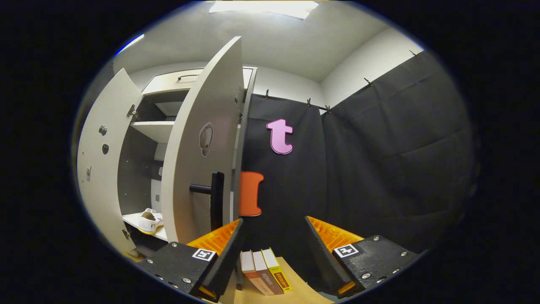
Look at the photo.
I want to know how far the spot at pixel <174, 136> is from the camera. Answer in m. Digits only. 0.094
Distance, the spot at pixel <174, 136> to the spot at pixel <206, 136>, in m? Digits only. 0.064
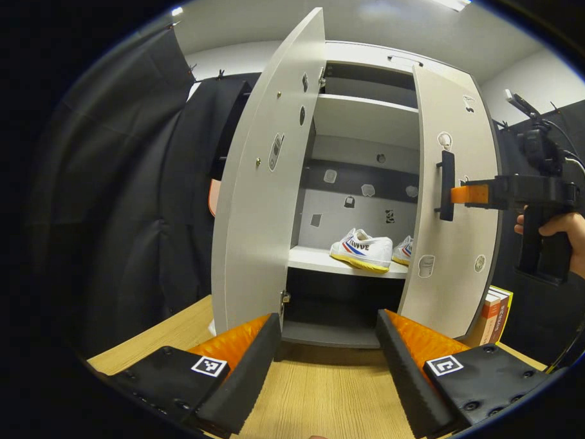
I want to know how far the spot at pixel <320, 232> is from the camera. Answer in m. Digits only. 0.694
Distance, the spot at pixel <240, 161> to the spot at pixel <168, 295>, in m? Digits only. 1.005
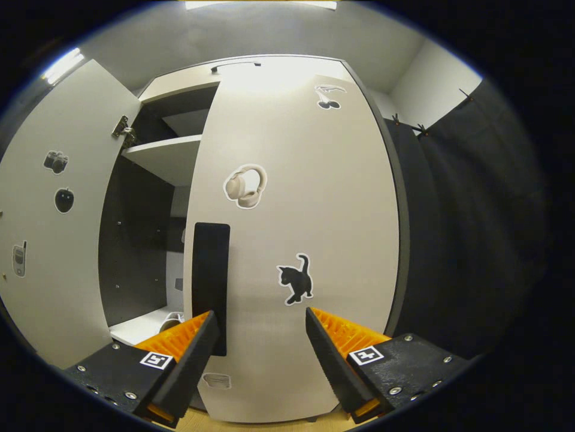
I want to know how far the spot at pixel <302, 253> is from the camera. Answer in m. Digits only. 0.199
Distance, the spot at pixel <356, 245> to the spot at pixel <271, 229>, in m? Digits only. 0.098
